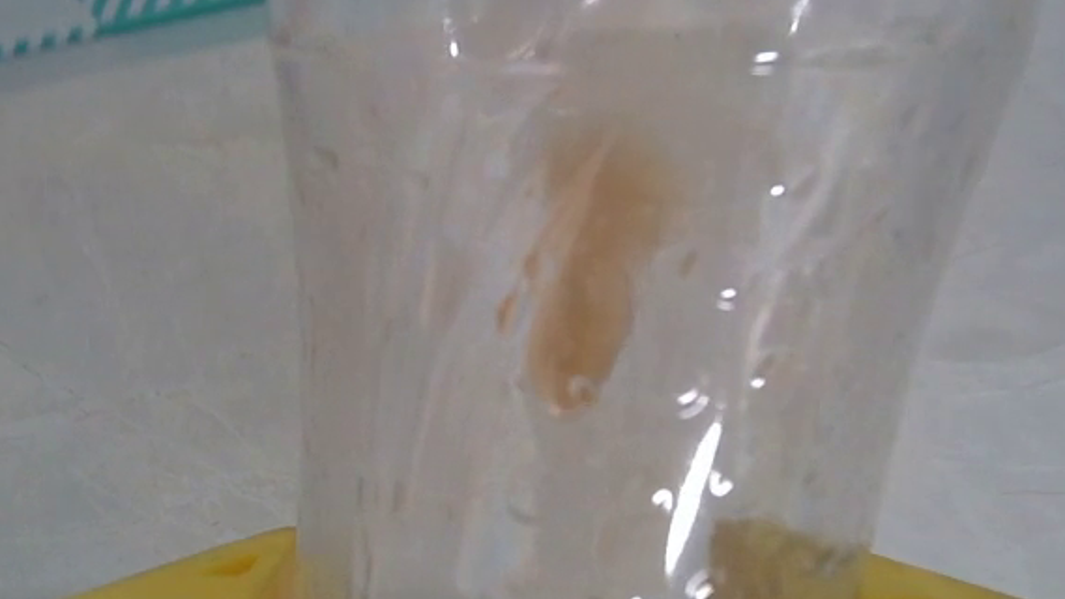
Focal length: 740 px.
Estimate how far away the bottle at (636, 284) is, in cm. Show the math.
True span ~ 22.6 cm
Edge pixels: (302, 284), (934, 284)
Span in the image = 934 - 302 = 632 px
Depth = focal length * true span / span in the image = 740 * 22.6 / 632 = 26.5 cm
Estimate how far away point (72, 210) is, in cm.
28.7
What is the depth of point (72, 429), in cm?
26.1
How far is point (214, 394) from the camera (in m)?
0.261
